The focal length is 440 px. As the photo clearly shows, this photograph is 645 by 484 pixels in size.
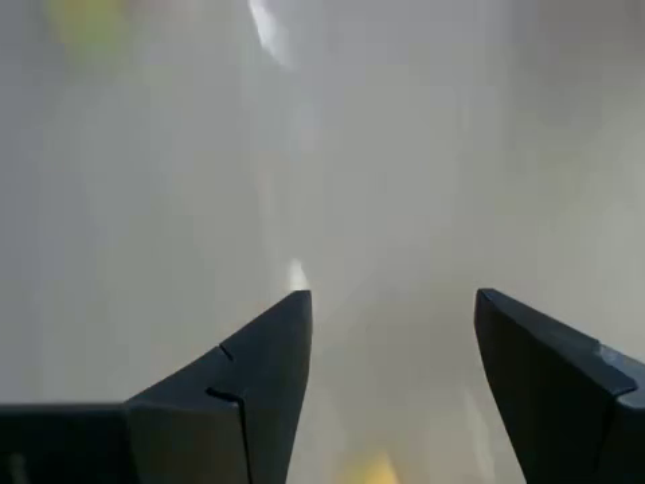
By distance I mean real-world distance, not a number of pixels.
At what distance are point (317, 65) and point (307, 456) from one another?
0.664 ft

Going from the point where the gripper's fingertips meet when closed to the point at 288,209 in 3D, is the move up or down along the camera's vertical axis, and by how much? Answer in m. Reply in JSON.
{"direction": "up", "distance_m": 0.035}

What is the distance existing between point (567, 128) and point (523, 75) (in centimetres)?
3.8

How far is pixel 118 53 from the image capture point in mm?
261

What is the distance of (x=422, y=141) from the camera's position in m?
0.229

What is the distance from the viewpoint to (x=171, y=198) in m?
0.240

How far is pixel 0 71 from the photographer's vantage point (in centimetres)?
26.7

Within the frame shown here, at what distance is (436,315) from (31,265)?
211mm

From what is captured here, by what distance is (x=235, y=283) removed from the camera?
0.227 metres

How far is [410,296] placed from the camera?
0.704 ft

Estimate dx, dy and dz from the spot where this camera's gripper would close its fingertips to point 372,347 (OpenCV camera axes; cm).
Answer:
(0.4, 3.3, 10.4)

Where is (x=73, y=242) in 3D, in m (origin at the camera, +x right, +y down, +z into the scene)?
(-0.130, 0.000, 0.241)

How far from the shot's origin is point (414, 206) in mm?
223

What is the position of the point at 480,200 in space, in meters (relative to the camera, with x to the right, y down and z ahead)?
(0.082, -0.021, 0.219)

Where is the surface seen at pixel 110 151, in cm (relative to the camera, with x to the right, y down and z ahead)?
(-11.5, -5.0, 24.9)

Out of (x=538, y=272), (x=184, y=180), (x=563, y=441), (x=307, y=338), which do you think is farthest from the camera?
(x=184, y=180)

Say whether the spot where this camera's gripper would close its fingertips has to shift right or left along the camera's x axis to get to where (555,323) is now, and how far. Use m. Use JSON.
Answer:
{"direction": "right", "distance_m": 0.026}

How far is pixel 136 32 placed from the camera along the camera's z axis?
0.262 meters

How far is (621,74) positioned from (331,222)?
0.584ft

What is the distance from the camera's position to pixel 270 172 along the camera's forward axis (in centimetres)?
23.6

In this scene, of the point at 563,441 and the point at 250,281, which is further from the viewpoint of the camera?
the point at 250,281

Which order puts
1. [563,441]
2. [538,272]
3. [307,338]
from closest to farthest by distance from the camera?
[563,441] → [307,338] → [538,272]

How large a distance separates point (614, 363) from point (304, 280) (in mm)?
167

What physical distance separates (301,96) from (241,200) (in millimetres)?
67

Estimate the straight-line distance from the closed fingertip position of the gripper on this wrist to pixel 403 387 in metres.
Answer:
0.113

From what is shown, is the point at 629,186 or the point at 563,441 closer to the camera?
the point at 563,441

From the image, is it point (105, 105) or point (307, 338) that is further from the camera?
point (105, 105)
